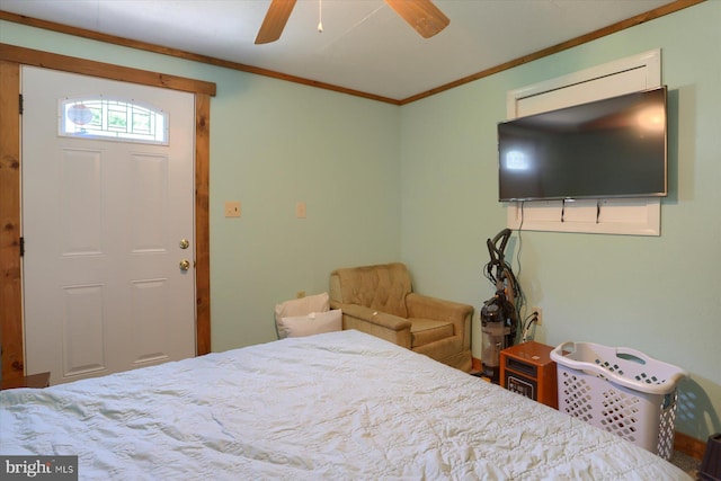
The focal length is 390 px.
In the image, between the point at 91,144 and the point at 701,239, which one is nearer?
the point at 701,239

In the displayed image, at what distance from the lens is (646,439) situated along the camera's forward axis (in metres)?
1.98

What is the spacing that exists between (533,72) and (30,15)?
3.29 meters

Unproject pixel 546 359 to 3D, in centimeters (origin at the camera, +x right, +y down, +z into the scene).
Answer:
(121, 78, 256)

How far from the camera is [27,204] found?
240cm

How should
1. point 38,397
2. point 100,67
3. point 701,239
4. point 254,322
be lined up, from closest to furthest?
1. point 38,397
2. point 701,239
3. point 100,67
4. point 254,322

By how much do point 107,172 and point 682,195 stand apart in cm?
353

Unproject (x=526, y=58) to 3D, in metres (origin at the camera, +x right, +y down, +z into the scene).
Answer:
(1.24, -1.36, 2.92)

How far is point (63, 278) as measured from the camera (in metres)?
2.52

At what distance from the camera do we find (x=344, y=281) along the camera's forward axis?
11.6 ft

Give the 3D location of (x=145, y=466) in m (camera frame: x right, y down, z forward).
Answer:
(-0.58, 0.61, 1.06)

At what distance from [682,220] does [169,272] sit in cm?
329

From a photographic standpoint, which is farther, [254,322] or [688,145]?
[254,322]

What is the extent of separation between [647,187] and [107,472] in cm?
276

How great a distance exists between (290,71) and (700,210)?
2.94 metres

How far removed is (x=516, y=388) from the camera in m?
2.62

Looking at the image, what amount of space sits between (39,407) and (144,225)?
1618 millimetres

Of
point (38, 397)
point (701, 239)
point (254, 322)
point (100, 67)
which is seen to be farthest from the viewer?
point (254, 322)

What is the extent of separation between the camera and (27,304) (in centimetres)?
242

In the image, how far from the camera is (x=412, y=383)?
157cm

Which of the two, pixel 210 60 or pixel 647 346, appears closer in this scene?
pixel 647 346

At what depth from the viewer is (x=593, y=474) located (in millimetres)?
1019

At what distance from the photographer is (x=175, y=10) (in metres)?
2.29
